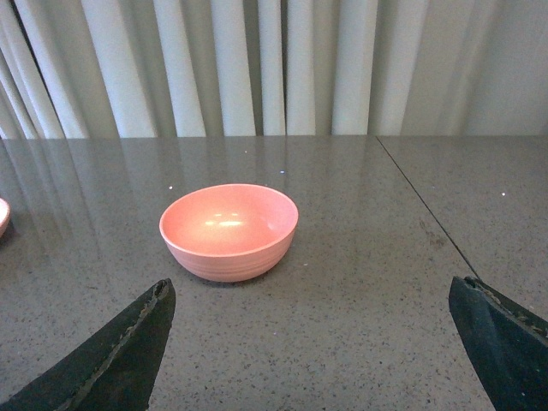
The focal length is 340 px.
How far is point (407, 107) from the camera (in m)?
0.703
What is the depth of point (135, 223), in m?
0.427
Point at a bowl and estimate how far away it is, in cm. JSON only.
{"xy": [229, 230], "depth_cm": 38.9}
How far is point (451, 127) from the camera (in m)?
0.738
